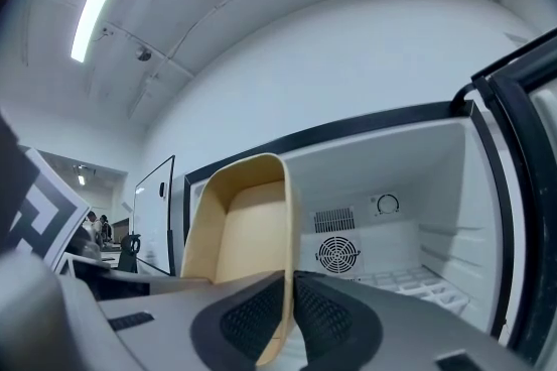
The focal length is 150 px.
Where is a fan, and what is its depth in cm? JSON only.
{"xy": [338, 256], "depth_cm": 31.2}
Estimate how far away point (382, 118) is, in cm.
12.4
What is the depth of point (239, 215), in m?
0.166
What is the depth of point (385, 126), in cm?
12.2
